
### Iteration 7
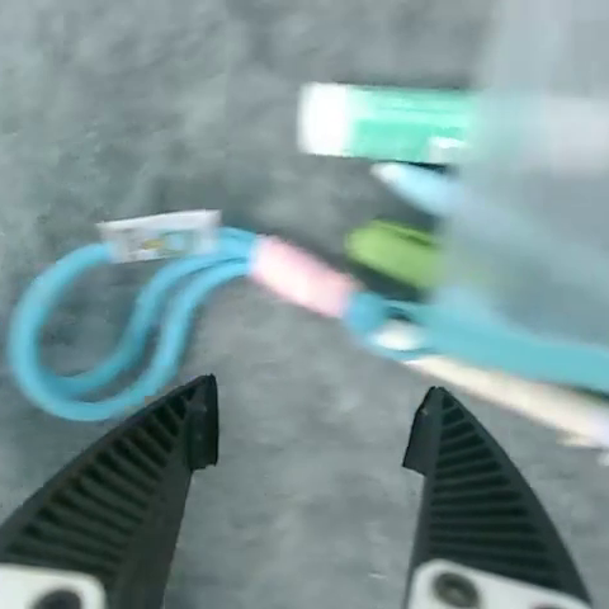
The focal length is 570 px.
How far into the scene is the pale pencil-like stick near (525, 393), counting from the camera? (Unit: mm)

170


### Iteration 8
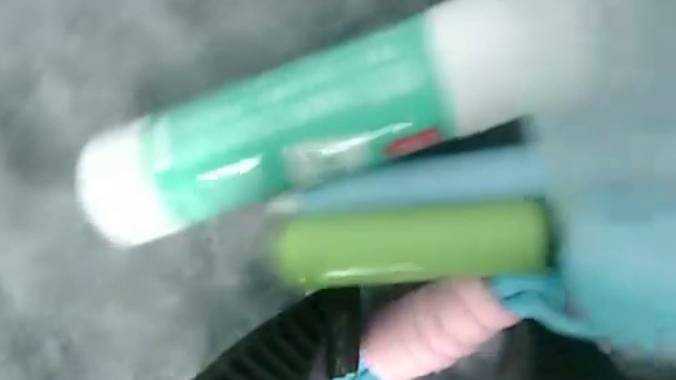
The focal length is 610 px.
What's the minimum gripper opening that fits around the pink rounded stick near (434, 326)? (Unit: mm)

16

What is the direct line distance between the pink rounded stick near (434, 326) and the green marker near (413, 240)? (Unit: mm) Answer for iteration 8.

21

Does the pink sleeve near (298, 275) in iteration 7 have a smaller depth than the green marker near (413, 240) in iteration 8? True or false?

False.

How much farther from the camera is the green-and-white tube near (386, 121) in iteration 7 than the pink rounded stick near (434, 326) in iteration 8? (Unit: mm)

46

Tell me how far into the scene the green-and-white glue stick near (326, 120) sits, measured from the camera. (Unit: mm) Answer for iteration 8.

101

